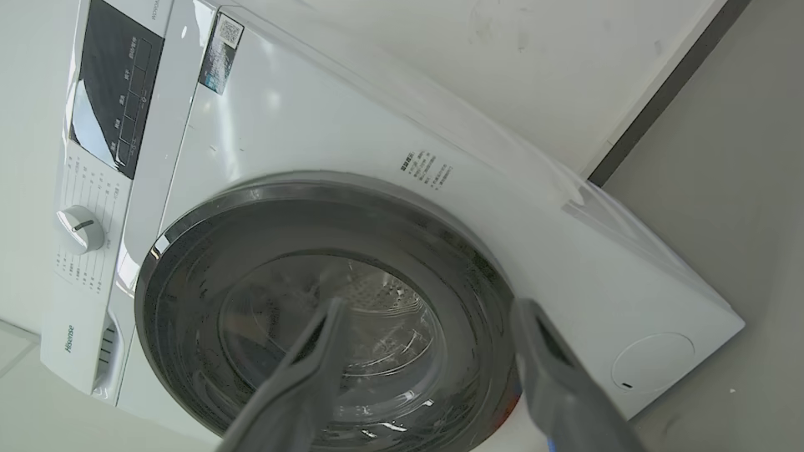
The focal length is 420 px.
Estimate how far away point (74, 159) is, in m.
0.443
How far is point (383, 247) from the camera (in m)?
0.439
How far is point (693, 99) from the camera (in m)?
0.868
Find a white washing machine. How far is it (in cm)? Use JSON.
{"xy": [287, 180], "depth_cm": 39.8}
